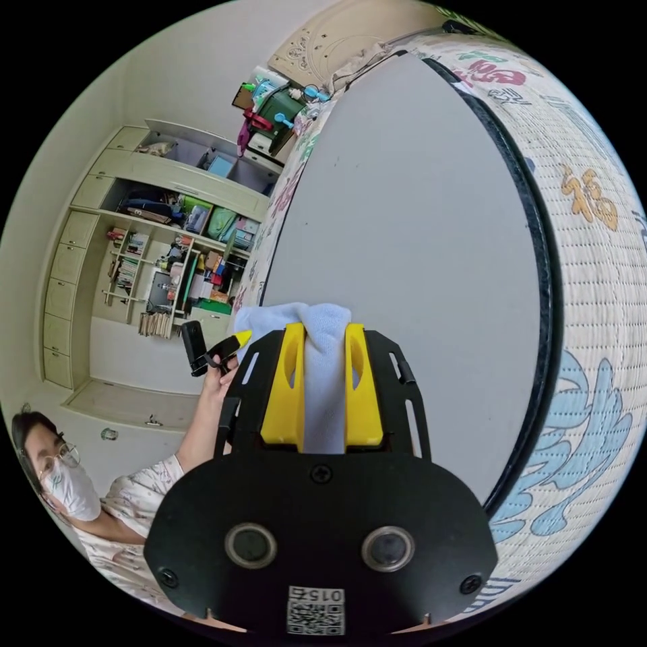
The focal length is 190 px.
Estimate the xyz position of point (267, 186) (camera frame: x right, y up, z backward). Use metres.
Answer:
(-0.884, 2.313, -2.550)

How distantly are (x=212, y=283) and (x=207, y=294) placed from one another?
6.81 inches

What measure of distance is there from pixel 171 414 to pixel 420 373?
2937 millimetres

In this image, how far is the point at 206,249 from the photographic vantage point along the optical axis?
7.172ft

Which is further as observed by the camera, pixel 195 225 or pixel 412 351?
pixel 195 225

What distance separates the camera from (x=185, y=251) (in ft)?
6.682

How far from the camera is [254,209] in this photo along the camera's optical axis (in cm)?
229.1

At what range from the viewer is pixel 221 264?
225.0 cm

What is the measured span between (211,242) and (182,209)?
0.717 m

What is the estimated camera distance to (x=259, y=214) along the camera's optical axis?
2348 mm

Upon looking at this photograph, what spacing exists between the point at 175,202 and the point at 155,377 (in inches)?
101.37

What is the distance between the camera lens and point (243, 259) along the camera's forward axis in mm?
2351

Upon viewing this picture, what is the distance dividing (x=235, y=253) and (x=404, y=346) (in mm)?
2643

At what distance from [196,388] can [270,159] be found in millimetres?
3423

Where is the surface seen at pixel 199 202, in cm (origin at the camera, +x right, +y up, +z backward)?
(-159.6, 164.6, -188.4)

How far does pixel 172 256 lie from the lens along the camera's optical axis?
2.040 metres

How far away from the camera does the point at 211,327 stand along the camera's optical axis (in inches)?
88.89

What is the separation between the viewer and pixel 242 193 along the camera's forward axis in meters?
2.138

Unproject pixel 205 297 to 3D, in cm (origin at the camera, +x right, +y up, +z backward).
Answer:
(-162.8, 42.8, -237.4)
